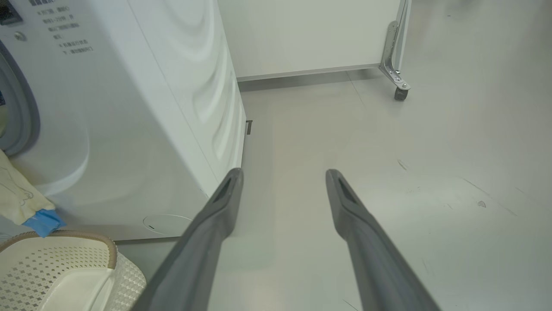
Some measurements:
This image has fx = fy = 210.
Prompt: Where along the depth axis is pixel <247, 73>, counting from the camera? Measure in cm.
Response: Depth: 88.8 cm.

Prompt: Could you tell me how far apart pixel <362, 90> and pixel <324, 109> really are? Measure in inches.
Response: Just about 8.7 in.

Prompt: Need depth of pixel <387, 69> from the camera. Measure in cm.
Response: Around 88.0 cm.

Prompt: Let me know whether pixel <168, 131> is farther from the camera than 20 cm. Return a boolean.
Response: True

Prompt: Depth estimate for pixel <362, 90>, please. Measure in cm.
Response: The depth is 90.7 cm.

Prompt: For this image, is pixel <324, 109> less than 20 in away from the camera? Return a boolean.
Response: False

